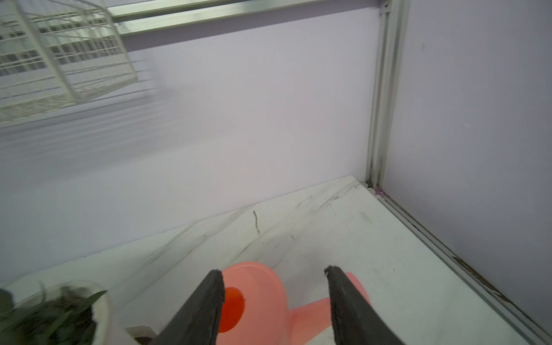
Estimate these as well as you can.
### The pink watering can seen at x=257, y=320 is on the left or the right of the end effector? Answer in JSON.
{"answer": "left"}

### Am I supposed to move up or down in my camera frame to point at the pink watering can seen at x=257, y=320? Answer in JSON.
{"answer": "down"}

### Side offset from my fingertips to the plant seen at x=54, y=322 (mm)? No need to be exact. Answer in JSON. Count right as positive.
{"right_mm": -181}

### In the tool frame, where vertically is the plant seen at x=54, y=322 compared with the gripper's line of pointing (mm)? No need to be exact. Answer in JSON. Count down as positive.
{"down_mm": 94}

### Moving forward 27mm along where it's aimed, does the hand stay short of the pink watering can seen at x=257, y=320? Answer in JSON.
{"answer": true}

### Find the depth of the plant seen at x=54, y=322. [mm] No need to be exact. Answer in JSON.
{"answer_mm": 162}

